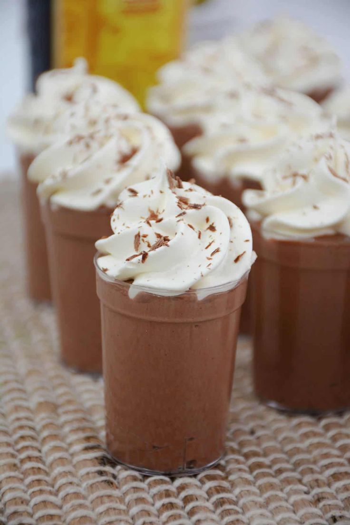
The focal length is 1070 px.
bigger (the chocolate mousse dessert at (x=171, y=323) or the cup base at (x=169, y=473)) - The chocolate mousse dessert.
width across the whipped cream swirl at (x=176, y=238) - 4.6 cm.
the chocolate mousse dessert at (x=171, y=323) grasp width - 4.0 cm.
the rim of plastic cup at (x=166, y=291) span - 4.0 cm.
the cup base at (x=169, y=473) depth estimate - 33.1 cm.
